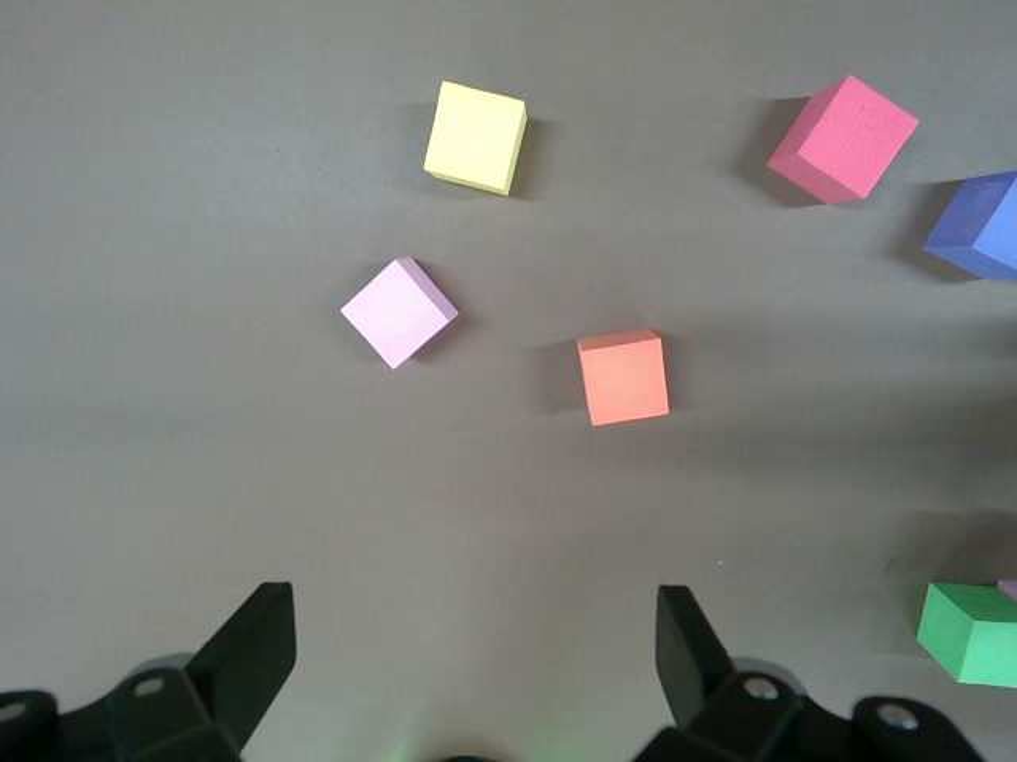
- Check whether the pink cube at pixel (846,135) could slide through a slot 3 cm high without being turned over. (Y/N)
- N
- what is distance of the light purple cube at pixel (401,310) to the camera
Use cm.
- 47.2 cm
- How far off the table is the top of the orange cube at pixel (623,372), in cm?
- 6.4 cm
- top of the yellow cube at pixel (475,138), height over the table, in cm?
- 6.2 cm
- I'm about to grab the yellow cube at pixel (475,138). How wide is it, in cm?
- 6.2 cm
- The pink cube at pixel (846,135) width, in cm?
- 7.2 cm
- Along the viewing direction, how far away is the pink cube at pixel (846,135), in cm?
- 42.7 cm
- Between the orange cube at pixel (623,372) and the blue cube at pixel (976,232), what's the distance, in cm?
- 27.4 cm
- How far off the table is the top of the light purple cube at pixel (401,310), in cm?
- 5.9 cm
